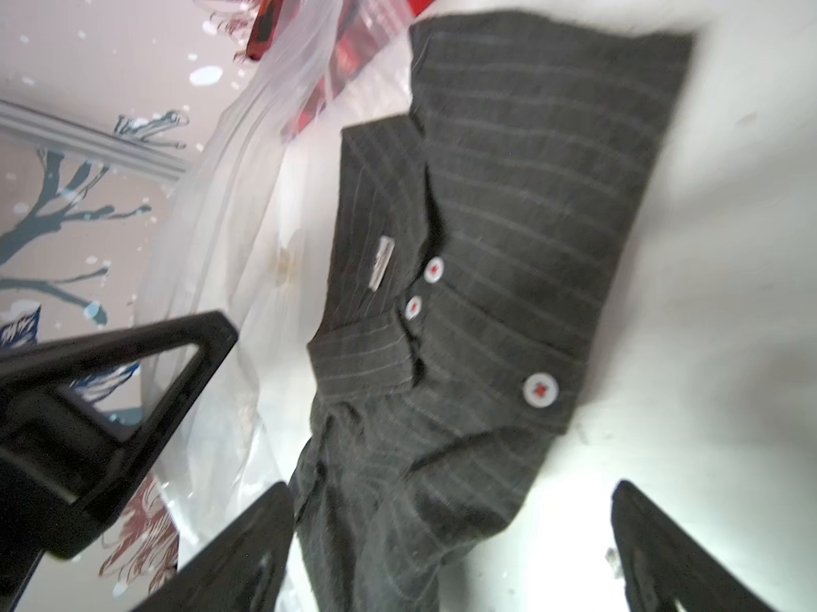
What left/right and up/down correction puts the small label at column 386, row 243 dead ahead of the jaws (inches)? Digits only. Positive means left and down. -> (+1.5, -0.8)
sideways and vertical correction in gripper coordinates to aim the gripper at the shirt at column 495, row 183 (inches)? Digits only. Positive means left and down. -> (-0.9, -2.5)
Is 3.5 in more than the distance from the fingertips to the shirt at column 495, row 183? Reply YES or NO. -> NO.
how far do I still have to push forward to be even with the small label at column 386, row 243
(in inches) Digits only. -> 5.9
